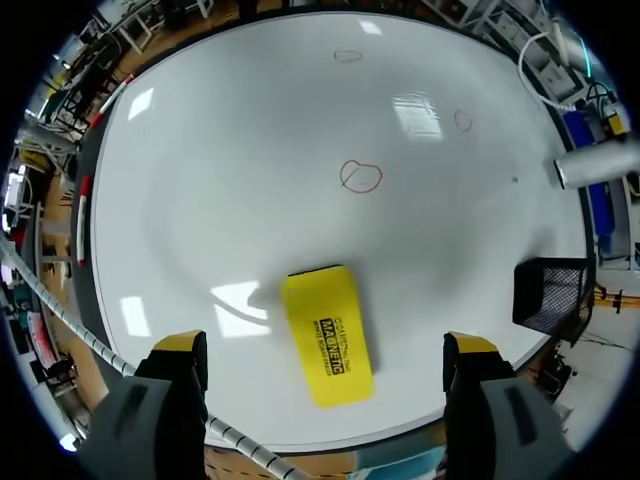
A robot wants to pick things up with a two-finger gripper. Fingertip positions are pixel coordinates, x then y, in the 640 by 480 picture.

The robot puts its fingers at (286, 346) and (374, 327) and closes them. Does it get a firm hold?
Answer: Yes

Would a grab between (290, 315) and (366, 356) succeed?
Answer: No

